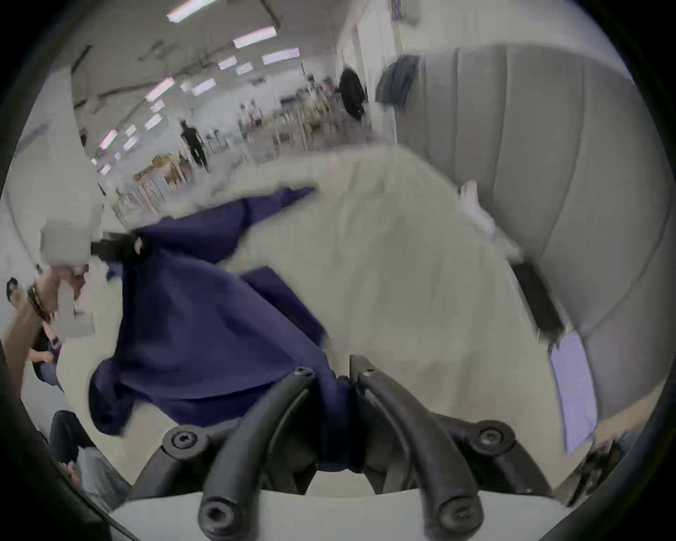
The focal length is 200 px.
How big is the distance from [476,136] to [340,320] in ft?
1.484

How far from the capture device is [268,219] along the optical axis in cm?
46.8

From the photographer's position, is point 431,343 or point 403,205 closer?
point 431,343

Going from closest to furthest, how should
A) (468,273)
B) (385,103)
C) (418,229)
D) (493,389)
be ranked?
(493,389) → (468,273) → (418,229) → (385,103)

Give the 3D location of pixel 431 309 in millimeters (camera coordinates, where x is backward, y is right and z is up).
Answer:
(-250, 126, -51)

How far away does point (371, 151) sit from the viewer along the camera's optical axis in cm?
76.8

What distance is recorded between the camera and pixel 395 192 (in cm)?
46.7

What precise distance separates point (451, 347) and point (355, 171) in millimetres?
584

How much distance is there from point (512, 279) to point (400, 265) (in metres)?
0.201

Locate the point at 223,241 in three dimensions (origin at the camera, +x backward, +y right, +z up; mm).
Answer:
(-388, -251, 66)

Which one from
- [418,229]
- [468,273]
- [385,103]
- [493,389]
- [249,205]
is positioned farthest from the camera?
[385,103]

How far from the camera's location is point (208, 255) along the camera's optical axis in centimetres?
37.0

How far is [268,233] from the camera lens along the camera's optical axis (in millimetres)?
427

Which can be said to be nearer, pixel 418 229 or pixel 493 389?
pixel 493 389

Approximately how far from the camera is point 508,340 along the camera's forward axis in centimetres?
19.3

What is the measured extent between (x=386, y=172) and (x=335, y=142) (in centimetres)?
305.1

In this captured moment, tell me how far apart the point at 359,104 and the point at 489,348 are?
2948 millimetres

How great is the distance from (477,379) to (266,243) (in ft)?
1.415

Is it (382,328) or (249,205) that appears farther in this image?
(249,205)

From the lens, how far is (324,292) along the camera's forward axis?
29.7cm

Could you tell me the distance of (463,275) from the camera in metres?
0.274

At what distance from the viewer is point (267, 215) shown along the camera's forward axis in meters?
0.476

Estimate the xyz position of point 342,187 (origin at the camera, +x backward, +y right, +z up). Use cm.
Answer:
(-52.5, 1.2, 23.1)
